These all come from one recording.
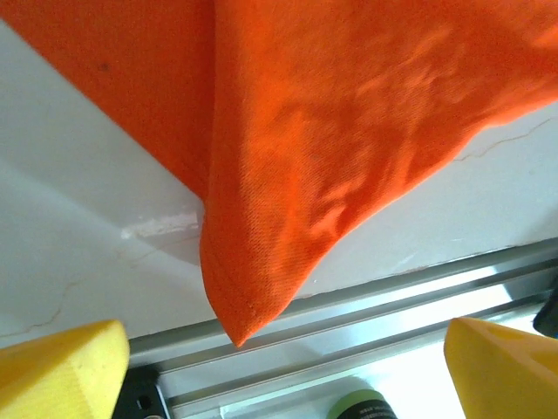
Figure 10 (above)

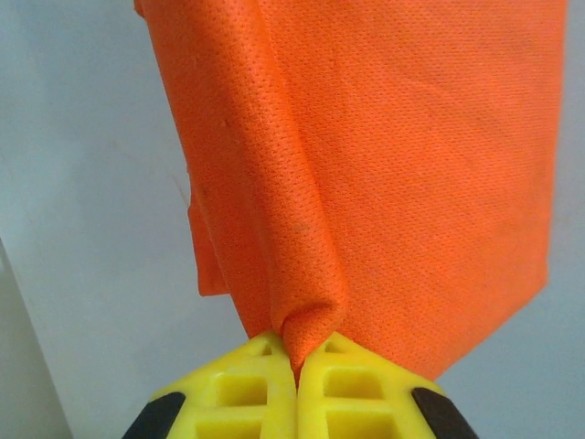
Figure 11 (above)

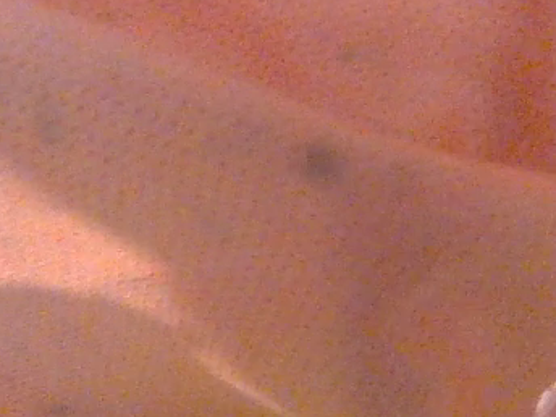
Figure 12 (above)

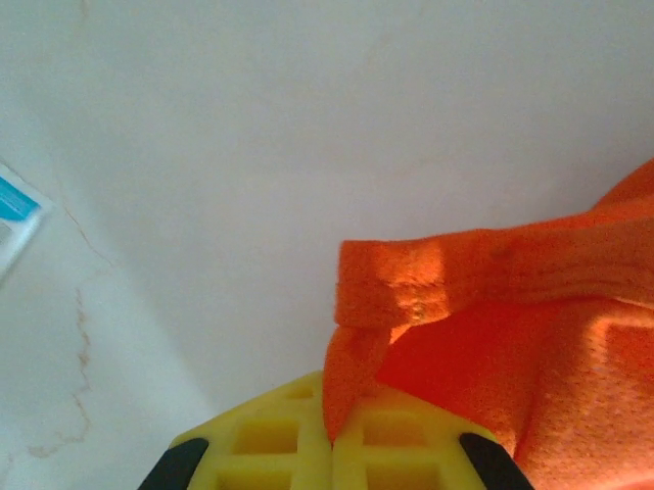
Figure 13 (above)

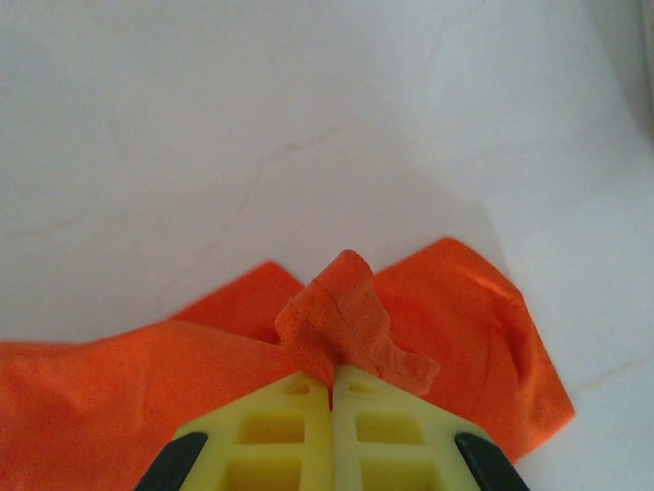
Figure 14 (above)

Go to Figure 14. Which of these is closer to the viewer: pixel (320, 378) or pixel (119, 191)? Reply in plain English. Pixel (320, 378).
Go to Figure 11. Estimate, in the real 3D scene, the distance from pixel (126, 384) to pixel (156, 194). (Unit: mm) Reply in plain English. Roughly 219 mm in a straight line.
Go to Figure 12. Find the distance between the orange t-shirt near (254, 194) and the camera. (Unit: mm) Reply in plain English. I'd say 85 mm.
